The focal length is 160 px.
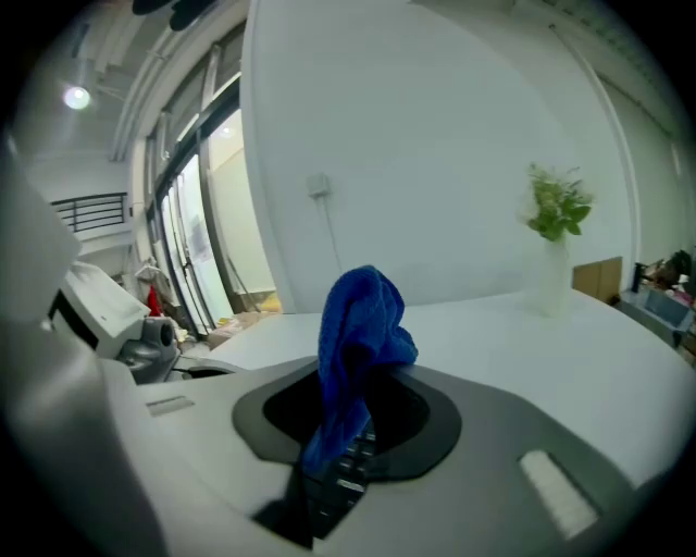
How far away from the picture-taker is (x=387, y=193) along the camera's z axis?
56.3 cm

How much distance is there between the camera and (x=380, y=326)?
0.267ft

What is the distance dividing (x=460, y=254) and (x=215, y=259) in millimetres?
1869

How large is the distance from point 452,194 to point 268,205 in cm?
79.0

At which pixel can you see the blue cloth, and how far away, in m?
(358, 317), 0.081 m

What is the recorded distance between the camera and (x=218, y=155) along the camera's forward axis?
1109 millimetres

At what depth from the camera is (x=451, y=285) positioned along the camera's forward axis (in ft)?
1.895

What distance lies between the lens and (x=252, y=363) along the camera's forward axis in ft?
1.192

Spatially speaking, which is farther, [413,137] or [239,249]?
[239,249]

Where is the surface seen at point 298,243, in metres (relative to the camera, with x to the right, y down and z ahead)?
(-0.236, -0.142, 0.719)

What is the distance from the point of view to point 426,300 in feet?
2.037

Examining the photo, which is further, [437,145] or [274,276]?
[274,276]

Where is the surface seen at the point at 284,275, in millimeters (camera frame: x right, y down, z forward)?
(-324, 6, 770)

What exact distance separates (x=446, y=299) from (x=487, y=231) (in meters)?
0.304

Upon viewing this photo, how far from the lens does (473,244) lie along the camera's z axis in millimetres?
516

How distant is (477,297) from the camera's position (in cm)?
55.3

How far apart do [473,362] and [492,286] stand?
46.7cm

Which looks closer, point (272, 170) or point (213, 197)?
point (272, 170)
